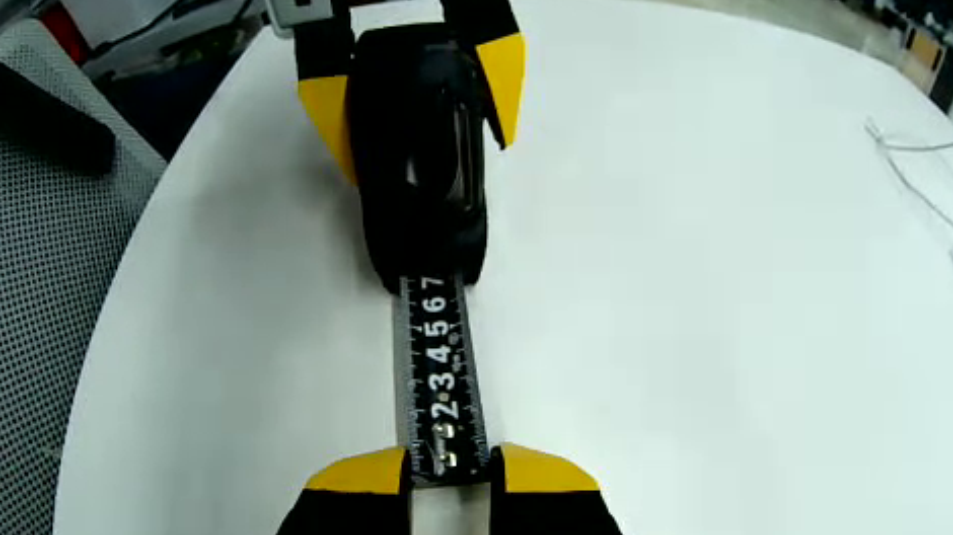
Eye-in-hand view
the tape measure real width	0.023 m
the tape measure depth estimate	0.116 m
